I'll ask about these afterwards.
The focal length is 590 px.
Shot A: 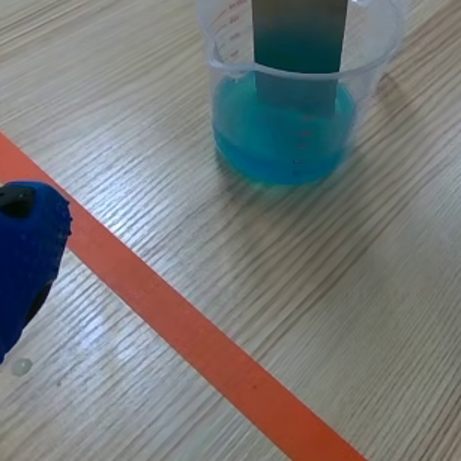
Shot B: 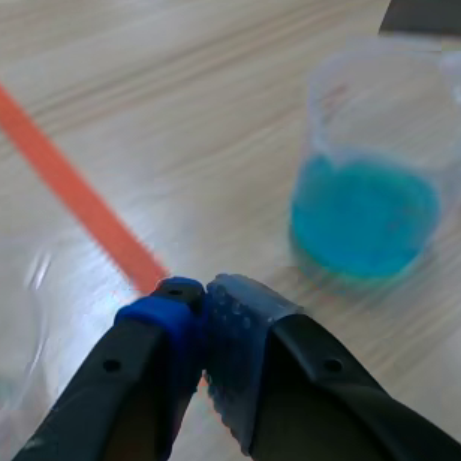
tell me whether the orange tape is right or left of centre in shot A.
right
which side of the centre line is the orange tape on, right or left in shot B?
left
